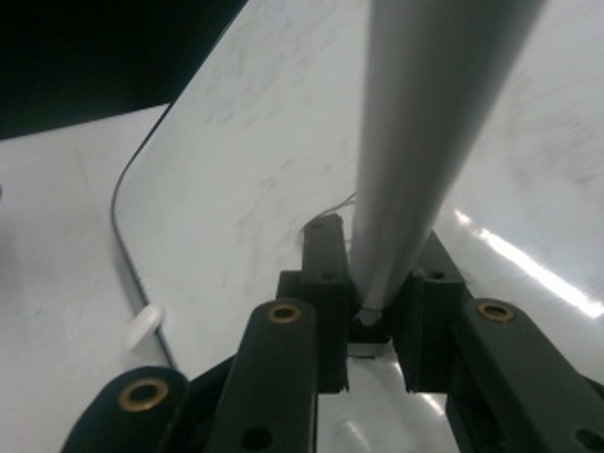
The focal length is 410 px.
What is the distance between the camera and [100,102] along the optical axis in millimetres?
448

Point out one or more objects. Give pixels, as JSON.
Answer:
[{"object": "marker", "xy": [419, 161]}]

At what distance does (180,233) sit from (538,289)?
0.15 meters

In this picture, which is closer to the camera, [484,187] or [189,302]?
[484,187]

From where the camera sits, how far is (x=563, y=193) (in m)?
0.10

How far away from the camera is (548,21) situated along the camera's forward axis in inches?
4.57

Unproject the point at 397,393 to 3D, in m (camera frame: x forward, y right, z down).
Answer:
(0.106, 0.025, 0.044)

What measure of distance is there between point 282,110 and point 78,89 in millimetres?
347

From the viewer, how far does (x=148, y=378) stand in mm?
60

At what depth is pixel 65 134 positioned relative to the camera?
1.338 feet

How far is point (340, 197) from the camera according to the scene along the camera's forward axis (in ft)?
0.47

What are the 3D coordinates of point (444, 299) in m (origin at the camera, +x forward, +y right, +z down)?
(0.072, 0.026, 0.013)

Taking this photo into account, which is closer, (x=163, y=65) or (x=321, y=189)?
(x=321, y=189)

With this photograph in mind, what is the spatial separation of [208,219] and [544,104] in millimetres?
136

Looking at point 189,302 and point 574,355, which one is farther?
point 189,302

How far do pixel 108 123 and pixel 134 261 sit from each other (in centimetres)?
26.8

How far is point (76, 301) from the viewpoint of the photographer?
0.24 metres

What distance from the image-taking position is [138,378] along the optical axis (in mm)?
60
